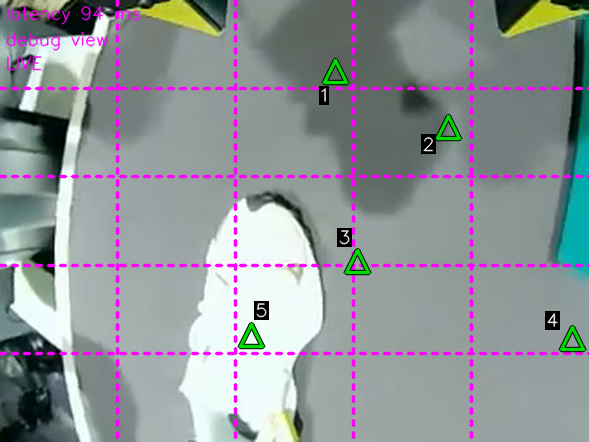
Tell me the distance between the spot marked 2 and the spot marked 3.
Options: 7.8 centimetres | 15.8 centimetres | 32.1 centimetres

15.8 centimetres

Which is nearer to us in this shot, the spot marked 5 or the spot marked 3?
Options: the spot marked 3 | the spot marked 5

the spot marked 5

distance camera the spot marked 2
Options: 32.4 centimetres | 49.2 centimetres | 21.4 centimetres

32.4 centimetres

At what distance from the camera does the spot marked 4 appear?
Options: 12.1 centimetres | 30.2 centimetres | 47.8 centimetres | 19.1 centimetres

30.2 centimetres

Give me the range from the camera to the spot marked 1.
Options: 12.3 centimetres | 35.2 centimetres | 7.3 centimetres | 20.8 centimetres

35.2 centimetres

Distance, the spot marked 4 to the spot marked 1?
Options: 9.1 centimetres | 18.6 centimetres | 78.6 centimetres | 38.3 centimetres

38.3 centimetres

